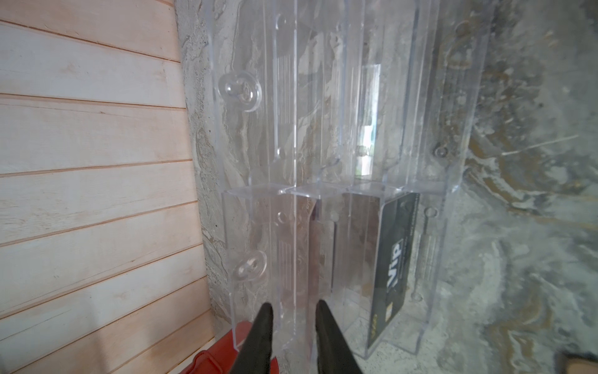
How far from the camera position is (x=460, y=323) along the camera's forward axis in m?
0.140

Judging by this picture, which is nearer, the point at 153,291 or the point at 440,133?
the point at 440,133

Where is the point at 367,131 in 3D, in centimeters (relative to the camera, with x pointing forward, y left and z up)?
(15.4, -5.4, 4.2)

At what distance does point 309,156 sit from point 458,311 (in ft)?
0.492

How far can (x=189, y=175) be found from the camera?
1.174ft

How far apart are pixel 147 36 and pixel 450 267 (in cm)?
41.8

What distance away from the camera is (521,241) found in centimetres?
11.5

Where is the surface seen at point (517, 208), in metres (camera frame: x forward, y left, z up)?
(0.114, -0.122, -0.008)

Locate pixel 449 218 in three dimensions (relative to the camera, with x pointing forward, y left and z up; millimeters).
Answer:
(133, -99, -16)

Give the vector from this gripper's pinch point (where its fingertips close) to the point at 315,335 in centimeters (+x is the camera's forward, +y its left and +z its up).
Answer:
(12.3, -2.2, -9.0)

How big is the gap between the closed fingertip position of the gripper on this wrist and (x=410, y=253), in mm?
99

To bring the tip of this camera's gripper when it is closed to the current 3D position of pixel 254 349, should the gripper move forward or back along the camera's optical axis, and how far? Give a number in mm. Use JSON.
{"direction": "back", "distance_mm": 28}

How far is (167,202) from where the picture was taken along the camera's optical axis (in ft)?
1.101

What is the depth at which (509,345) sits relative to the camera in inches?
4.97

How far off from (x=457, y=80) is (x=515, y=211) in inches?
2.95

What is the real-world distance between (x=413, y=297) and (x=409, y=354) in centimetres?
4.8

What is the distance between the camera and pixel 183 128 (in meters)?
0.340

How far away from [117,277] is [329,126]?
0.351 m

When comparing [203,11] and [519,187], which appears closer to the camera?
[519,187]

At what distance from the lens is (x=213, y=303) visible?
1.197ft

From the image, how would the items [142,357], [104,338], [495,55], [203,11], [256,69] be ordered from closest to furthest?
[495,55] < [256,69] < [203,11] < [104,338] < [142,357]

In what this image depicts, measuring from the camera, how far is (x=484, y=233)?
12.4 cm

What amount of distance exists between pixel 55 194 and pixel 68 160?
0.039 meters

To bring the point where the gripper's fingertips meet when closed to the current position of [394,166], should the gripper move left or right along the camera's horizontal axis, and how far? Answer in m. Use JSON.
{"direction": "right", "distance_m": 0.071}

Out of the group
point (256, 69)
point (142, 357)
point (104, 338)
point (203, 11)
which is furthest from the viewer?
point (142, 357)

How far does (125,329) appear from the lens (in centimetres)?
31.6

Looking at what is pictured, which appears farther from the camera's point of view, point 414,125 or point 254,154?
point 254,154
